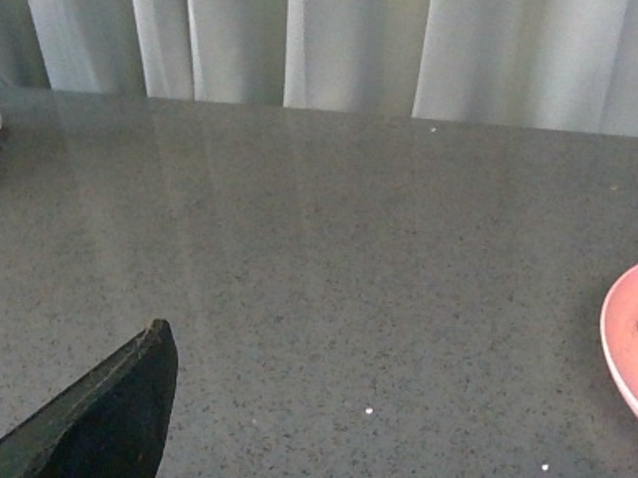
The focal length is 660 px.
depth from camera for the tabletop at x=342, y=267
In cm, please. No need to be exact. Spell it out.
fifty-two centimetres
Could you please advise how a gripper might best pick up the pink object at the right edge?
Move the camera to bring it fully into view first, then grip it gently by its rim.
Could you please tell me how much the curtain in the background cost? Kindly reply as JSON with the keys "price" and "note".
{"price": null, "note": "The price can't be told from the photo."}
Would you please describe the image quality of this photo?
The photo is somewhat soft and grainy, with muted colours.
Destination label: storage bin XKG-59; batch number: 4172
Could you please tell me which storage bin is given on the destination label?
XKG-59
